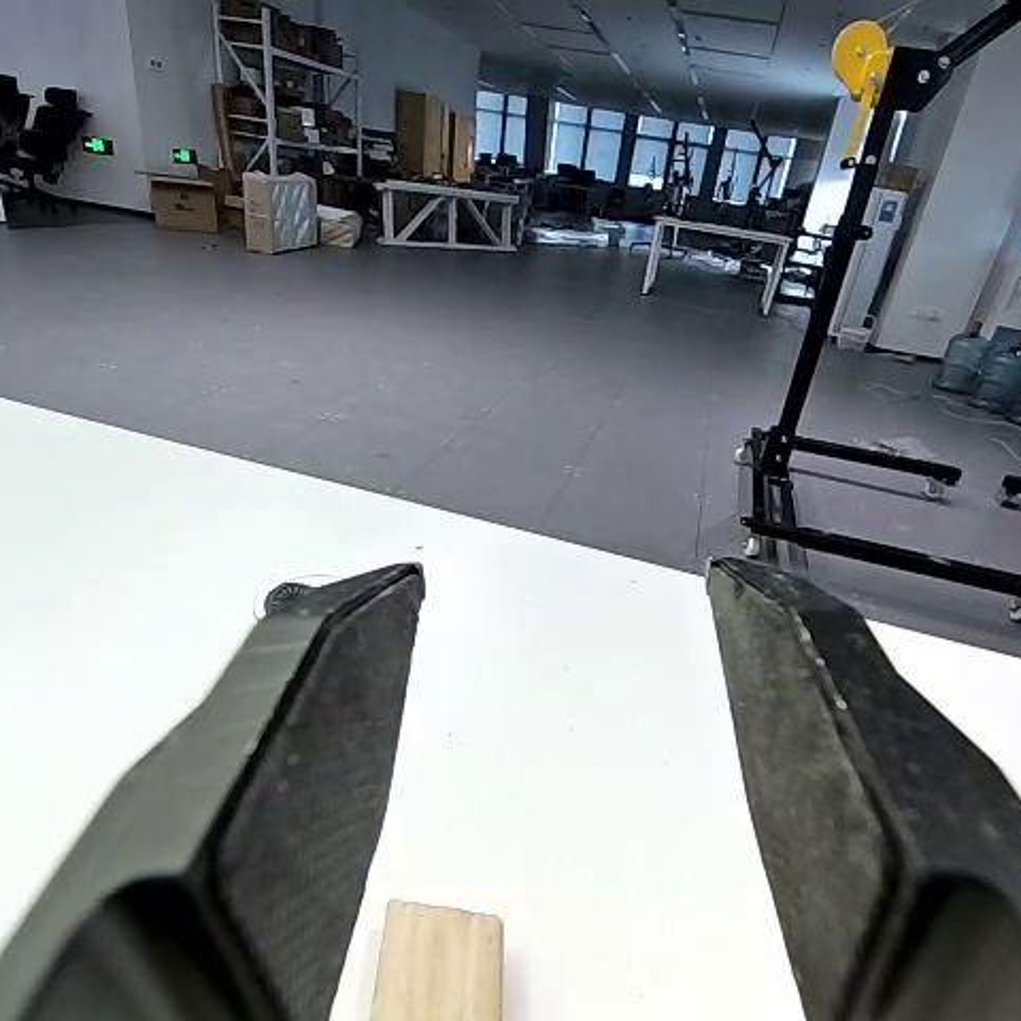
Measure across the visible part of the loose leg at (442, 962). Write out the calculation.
Real size ≈ 3.4 cm
Endpoints: (379, 960), (500, 964)
Apparent size = sqrt((500 - 379)^2 + (964 - 960)^2) = 121 px
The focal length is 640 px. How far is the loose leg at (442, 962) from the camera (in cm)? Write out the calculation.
Distance from the camera = focal length * real size / apparent size = 640 * 3.4 / 121 = 18.0 cm
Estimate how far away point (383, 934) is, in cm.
18.5
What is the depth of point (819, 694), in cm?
6.5
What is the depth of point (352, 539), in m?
0.39
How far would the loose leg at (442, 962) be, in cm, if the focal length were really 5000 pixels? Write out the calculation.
Distance from the camera = focal length * real size / apparent size = 5000 * 3.4 / 121 = 140.5 cm
